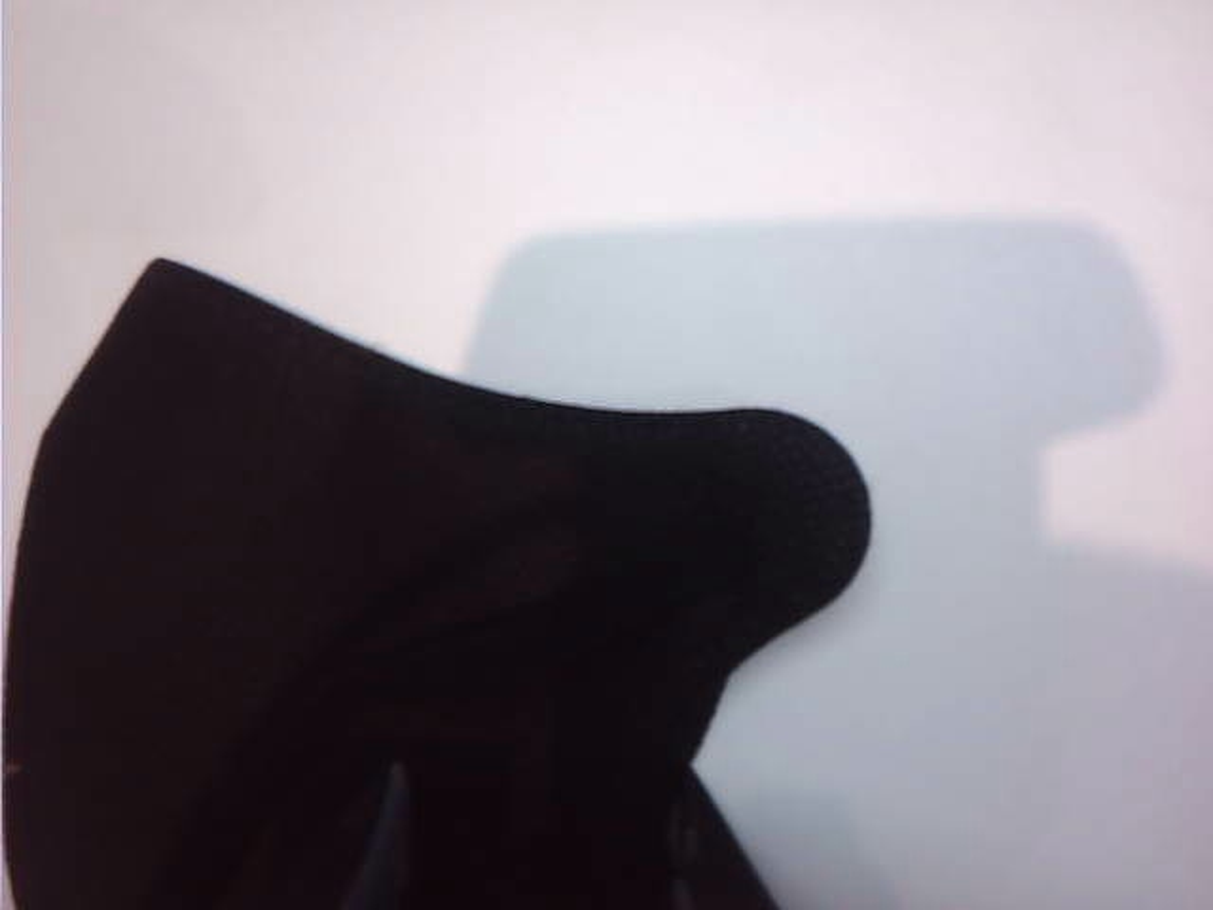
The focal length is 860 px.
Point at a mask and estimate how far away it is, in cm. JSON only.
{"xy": [381, 567], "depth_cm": 10.7}
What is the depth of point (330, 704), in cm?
10.7
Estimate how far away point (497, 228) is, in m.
0.11
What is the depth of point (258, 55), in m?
0.12
